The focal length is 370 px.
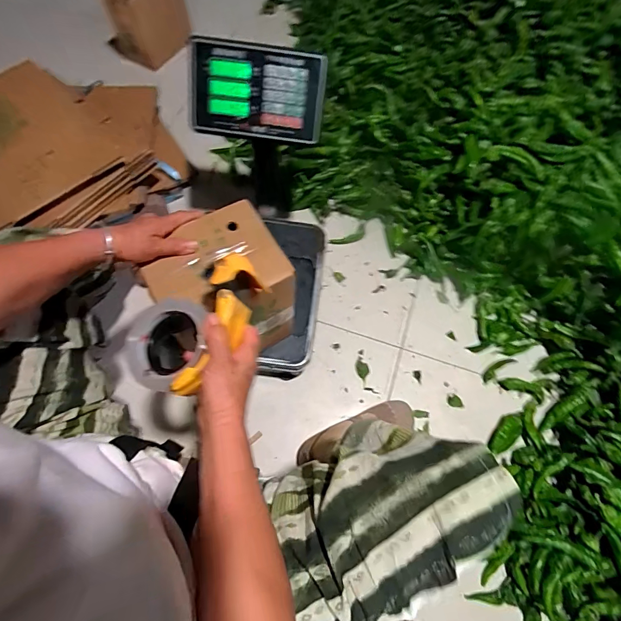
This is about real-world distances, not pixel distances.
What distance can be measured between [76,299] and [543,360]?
898 millimetres

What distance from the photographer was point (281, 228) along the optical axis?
84.1 cm

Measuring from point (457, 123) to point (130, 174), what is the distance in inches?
29.23

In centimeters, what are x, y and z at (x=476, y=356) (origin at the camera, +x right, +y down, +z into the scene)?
(36.9, 10.2, 83.2)

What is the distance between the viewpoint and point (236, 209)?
21.73 inches

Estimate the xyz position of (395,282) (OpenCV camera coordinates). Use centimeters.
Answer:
(20.6, -6.9, 90.3)

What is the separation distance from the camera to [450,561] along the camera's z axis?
1.003 feet

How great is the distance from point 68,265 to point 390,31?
43.08 inches

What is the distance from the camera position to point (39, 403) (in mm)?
434

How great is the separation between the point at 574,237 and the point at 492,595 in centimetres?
68.5

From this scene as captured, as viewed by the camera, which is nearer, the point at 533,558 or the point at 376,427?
the point at 376,427

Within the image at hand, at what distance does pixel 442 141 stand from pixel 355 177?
0.21m

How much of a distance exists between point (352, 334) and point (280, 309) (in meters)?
0.29

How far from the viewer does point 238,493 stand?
334 millimetres

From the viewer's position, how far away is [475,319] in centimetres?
86.6

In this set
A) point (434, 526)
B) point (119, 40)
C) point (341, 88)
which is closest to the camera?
point (434, 526)

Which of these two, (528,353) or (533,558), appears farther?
(528,353)

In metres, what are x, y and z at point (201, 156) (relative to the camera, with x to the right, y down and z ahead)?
(-0.302, -0.425, 1.035)

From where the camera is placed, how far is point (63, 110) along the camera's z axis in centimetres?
87.5

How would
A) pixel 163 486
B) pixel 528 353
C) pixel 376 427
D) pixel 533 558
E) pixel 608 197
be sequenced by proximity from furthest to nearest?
pixel 528 353
pixel 608 197
pixel 533 558
pixel 376 427
pixel 163 486

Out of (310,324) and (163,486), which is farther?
(310,324)

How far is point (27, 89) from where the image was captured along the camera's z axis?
0.87 meters

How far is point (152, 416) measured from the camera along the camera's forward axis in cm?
78.2
